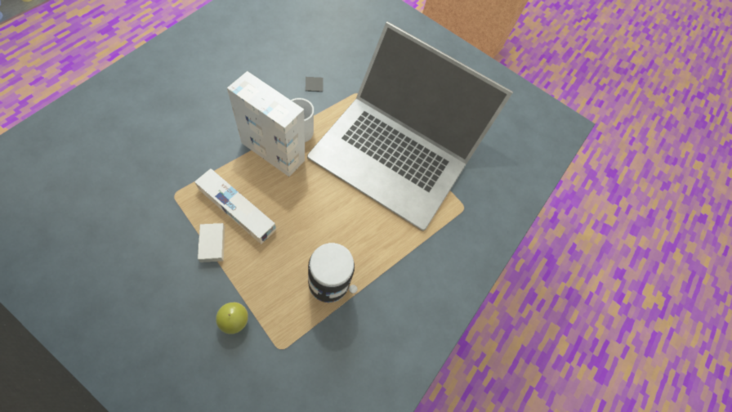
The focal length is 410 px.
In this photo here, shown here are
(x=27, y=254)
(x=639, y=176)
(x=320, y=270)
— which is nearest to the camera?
(x=320, y=270)

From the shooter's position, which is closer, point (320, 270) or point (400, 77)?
point (320, 270)

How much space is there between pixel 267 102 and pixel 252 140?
156 millimetres

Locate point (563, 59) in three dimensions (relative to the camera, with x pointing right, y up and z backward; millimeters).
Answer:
(1085, 807, -2251)

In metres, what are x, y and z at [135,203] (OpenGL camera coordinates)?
(-0.520, 0.005, -0.921)

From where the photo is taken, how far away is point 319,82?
1129mm

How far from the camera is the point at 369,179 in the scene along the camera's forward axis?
3.304 ft

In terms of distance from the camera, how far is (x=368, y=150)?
104.2 cm

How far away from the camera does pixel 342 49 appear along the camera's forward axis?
3.923 feet

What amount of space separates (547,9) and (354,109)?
76.47 inches

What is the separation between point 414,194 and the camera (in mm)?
1005

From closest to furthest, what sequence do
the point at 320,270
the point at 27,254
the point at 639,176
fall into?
the point at 320,270
the point at 27,254
the point at 639,176

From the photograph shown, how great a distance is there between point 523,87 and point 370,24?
498 mm

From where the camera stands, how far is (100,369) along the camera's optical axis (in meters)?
0.776

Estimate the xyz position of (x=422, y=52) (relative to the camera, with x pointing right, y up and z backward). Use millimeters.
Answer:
(136, 366, -978)

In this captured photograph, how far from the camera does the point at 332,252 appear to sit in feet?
2.557

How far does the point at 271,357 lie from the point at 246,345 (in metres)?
0.057

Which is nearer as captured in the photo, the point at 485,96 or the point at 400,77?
the point at 485,96

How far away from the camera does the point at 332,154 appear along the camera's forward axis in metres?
1.024

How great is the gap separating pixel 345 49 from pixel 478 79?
436mm

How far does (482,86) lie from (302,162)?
0.465 m

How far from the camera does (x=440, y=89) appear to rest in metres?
1.000
